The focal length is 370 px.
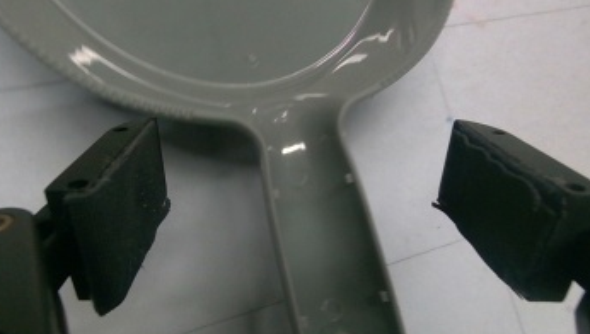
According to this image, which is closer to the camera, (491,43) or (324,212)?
(324,212)

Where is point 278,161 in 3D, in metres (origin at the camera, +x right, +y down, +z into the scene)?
(-0.004, -0.002, 0.097)

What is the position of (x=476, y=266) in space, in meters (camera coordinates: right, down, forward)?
(0.073, 0.040, 0.150)

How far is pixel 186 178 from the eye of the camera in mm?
128

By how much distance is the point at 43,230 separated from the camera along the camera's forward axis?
69 mm

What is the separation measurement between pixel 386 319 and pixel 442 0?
124mm

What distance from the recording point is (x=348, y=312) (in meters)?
0.10

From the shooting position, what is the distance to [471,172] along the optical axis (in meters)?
0.09

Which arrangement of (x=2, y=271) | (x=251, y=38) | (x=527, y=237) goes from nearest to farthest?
(x=2, y=271) < (x=527, y=237) < (x=251, y=38)

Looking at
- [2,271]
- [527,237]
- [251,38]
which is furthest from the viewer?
[251,38]

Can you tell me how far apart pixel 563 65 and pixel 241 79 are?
0.527 ft

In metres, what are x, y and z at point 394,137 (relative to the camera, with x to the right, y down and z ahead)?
(0.041, -0.012, 0.154)

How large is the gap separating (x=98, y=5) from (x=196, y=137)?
0.190 ft

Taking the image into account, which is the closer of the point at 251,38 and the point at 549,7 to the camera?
the point at 251,38

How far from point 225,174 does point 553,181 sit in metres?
0.10

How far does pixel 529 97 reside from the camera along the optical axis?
0.17 meters

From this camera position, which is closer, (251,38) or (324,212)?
(324,212)

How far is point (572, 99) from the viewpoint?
0.593 ft

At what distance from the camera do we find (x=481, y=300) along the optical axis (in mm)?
147

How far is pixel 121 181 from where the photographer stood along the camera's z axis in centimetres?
7.6

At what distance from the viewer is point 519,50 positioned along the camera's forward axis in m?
0.18

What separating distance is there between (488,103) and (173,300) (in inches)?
6.05
